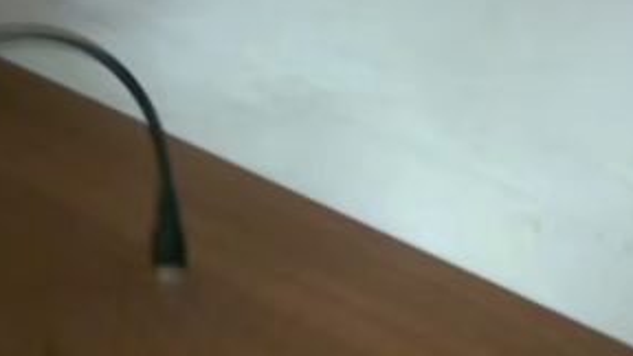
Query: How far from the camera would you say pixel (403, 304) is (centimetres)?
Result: 71 cm
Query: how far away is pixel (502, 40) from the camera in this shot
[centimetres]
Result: 57 cm
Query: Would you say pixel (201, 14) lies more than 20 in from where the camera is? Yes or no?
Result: Yes
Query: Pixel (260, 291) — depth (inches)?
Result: 28 in
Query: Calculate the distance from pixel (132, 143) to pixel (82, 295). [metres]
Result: 0.22 m
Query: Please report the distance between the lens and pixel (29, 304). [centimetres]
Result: 67 cm
